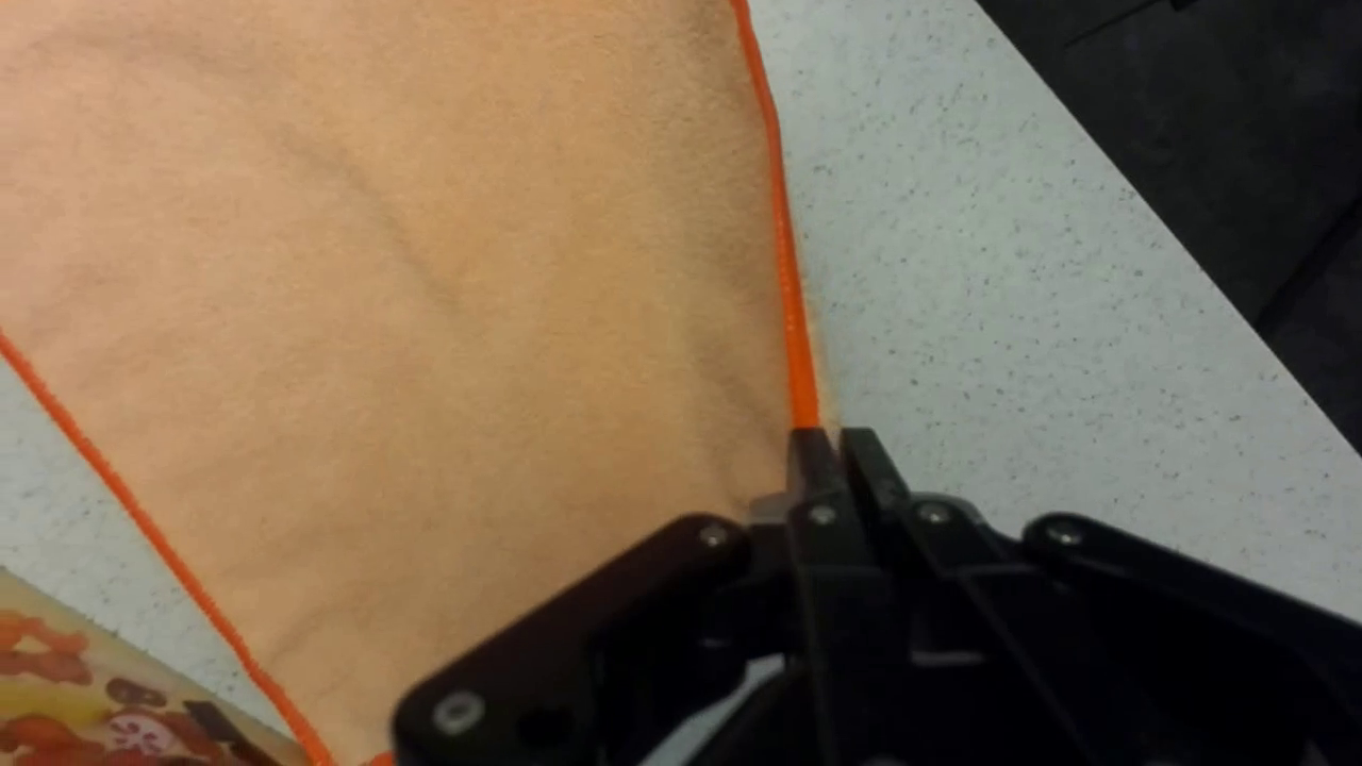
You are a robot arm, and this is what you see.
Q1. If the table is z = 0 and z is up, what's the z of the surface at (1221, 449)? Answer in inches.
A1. 0.0 in.

